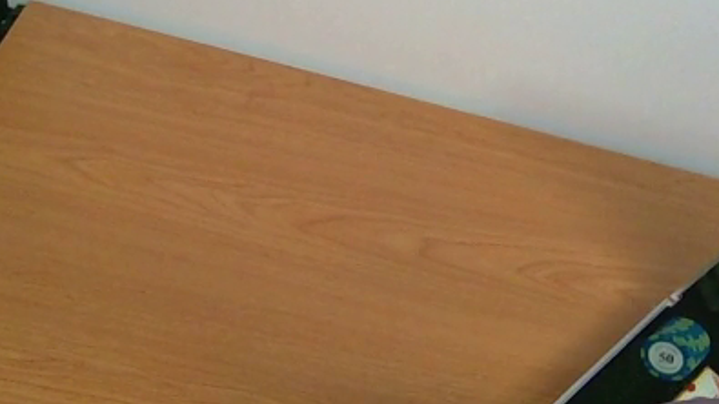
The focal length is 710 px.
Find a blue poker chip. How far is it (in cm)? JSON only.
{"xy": [674, 352], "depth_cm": 56.7}
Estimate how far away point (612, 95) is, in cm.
71.8
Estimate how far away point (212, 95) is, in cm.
68.2
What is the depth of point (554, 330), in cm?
59.3
